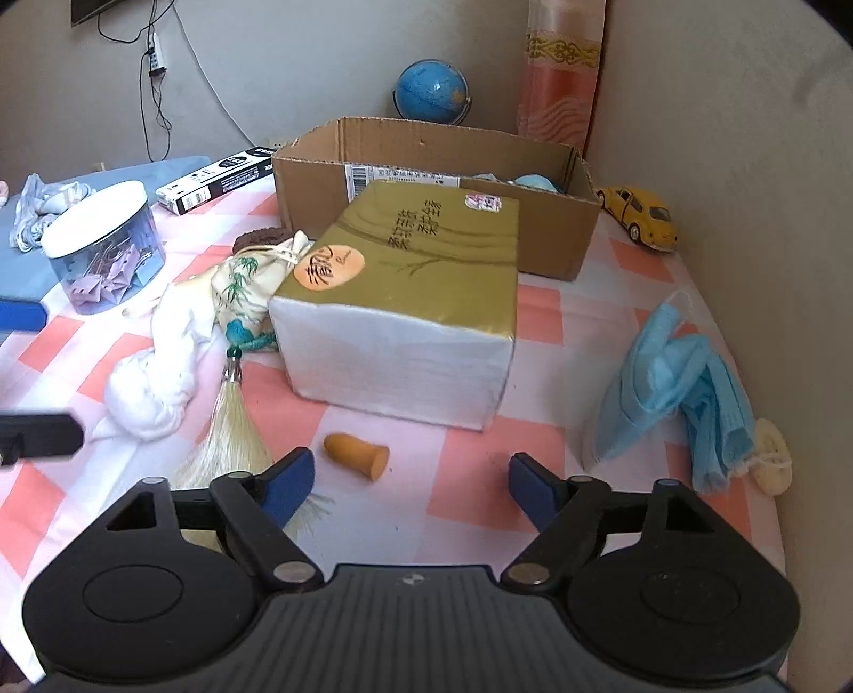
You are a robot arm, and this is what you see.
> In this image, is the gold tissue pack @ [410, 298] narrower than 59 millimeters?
nope
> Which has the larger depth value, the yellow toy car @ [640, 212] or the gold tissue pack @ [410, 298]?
The yellow toy car.
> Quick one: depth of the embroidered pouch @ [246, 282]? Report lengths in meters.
The camera is 0.189 meters from the embroidered pouch @ [246, 282].
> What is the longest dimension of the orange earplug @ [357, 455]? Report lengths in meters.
Somewhere around 0.028 meters.
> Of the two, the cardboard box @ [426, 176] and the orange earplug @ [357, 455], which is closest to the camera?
That's the orange earplug.
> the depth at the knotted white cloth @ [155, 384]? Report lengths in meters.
The camera is 0.153 meters from the knotted white cloth @ [155, 384].
